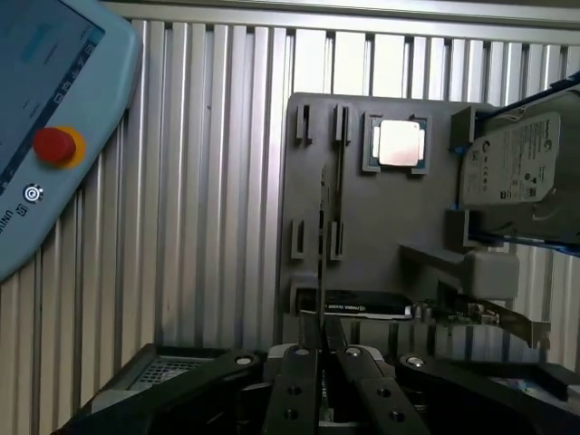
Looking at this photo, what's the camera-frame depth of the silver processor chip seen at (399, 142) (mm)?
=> Roughly 336mm from the viewpoint.
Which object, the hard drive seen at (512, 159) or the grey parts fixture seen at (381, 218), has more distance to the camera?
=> The grey parts fixture, I'd say.
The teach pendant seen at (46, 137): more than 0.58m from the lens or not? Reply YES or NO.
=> NO
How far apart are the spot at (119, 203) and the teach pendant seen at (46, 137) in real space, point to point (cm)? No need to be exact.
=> Looks like 9cm.
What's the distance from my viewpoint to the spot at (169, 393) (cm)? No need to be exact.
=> Approximately 8cm.
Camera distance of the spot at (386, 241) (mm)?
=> It's 353mm away.
